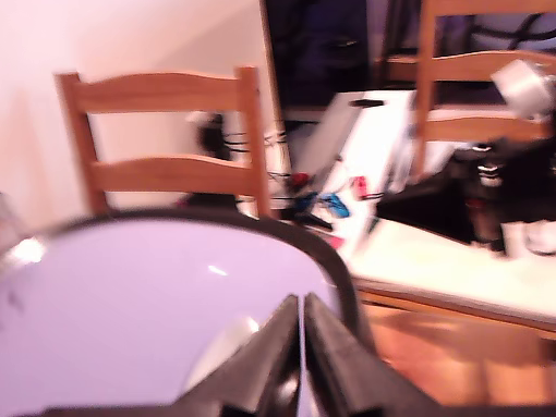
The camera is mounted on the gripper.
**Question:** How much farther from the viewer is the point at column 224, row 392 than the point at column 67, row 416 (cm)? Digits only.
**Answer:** 2.5

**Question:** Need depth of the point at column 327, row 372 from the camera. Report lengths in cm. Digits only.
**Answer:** 9.2

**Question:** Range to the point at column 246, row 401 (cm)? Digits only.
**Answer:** 8.1

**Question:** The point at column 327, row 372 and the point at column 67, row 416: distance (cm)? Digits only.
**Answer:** 4.8

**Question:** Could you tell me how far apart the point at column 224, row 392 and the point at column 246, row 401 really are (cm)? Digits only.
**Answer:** 0.5

